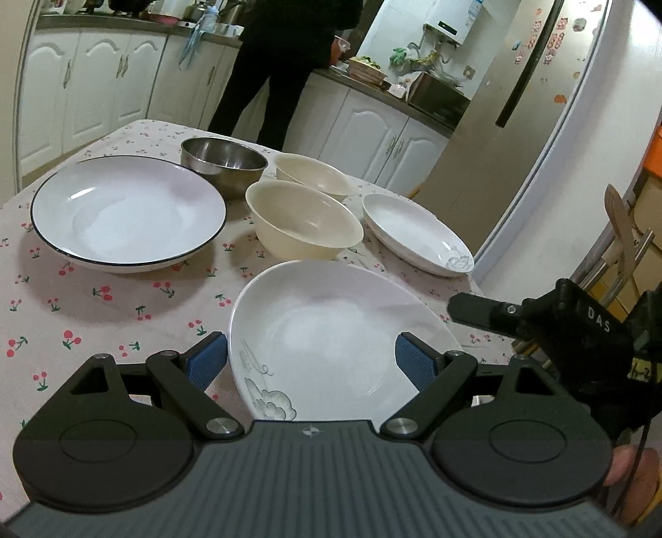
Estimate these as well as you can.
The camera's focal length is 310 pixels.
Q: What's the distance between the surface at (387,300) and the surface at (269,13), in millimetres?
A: 1415 millimetres
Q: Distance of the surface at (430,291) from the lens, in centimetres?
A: 29.6 centimetres
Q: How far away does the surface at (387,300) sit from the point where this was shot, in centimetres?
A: 21.3 centimetres
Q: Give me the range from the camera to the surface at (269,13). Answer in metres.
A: 0.999 metres
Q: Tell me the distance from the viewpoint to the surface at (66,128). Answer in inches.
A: 35.5 inches
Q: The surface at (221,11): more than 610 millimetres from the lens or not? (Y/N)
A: Y
